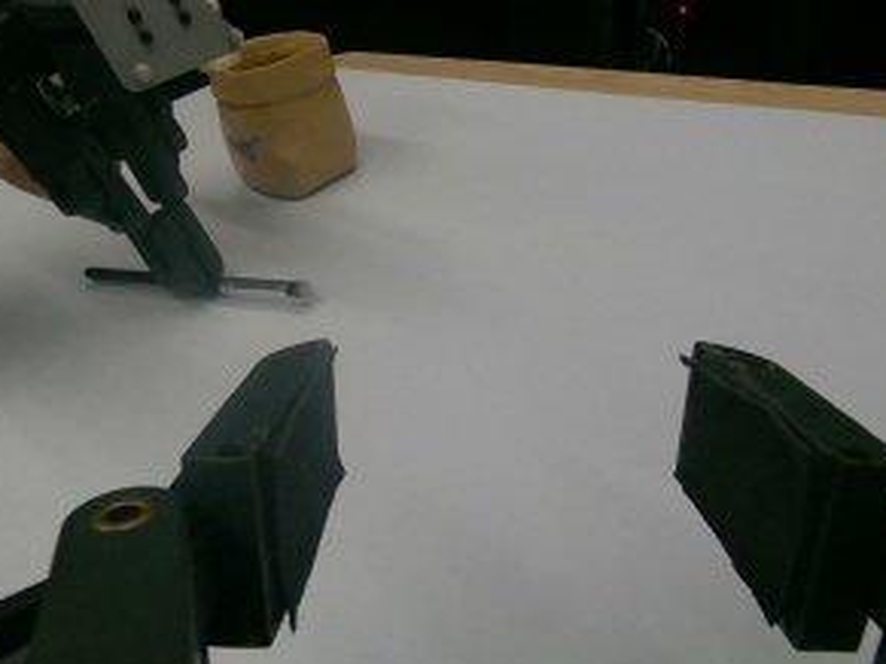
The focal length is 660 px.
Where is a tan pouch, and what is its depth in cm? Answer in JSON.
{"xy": [284, 114], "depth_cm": 37.0}
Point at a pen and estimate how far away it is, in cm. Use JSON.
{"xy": [263, 284], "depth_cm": 31.2}
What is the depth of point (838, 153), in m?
0.330
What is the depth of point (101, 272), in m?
0.354
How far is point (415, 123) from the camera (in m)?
0.459
